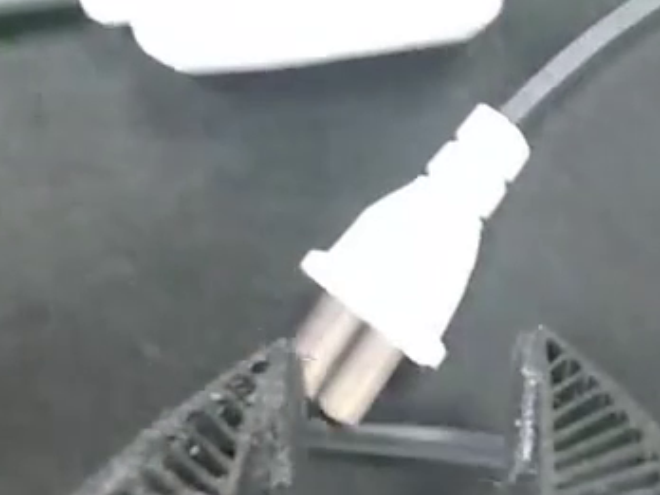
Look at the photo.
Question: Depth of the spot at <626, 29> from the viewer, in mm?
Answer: 135 millimeters

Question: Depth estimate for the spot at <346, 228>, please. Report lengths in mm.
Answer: 138 millimeters

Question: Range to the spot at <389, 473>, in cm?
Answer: 14.4 centimeters

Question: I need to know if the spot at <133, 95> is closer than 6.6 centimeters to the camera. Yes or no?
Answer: no

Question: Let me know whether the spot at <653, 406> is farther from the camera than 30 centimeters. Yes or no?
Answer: no

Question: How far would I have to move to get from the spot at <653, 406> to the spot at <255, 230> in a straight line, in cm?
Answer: 7.4 centimeters

